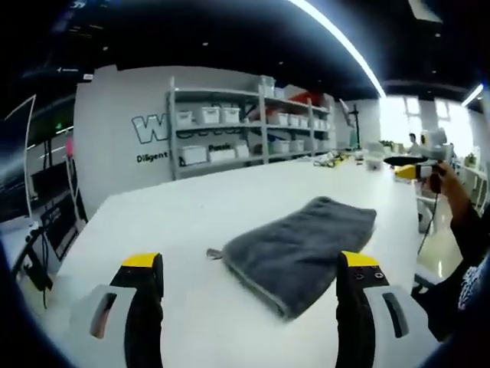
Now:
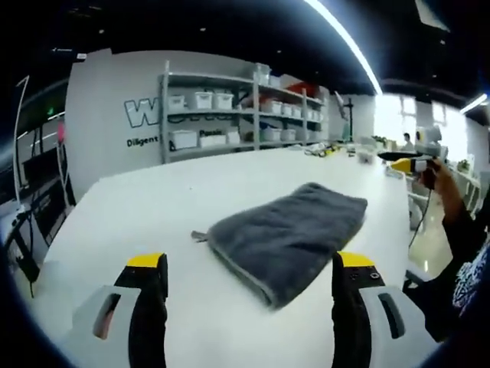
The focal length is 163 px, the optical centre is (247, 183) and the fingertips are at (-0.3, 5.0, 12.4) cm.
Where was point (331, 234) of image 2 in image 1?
[340, 247]
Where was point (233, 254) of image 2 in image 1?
[248, 270]
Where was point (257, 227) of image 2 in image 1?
[269, 244]
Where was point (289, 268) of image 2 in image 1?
[299, 283]
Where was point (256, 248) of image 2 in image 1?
[267, 265]
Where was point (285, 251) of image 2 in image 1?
[296, 266]
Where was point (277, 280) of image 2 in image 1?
[289, 294]
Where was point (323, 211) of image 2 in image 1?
[332, 225]
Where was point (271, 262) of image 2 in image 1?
[282, 277]
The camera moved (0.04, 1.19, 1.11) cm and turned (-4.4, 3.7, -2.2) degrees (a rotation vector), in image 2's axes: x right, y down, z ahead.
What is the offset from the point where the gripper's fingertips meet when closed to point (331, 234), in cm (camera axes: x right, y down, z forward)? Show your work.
Match in image 1: (340, 247)
Lens distortion: too large to triangulate
Estimated depth ≈ 21.7 cm
Right of the camera ≈ 12.8 cm
Down from the camera ≈ 7.8 cm
From the fingertips = (right, down, depth) - fingertips = (12.8, 7.8, 21.7) - (-0.3, 5.0, 12.4) = (13.1, 2.8, 9.3) cm
Between the fingers? no
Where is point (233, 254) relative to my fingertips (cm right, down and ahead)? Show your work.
Match in image 1: (248, 270)
Lens distortion: small
With the camera's turn undone = (248, 270) rotated by (4.4, -3.7, 2.2) degrees = (235, 254)
Shift in x = 235 - 233 = 2 px, too small to triangulate
Estimated depth ≈ 21.0 cm
Right of the camera ≈ -1.9 cm
Down from the camera ≈ 9.8 cm
From the fingertips = (right, down, depth) - fingertips = (-1.9, 9.8, 21.0) - (-0.3, 5.0, 12.4) = (-1.6, 4.8, 8.6) cm
Between the fingers? no
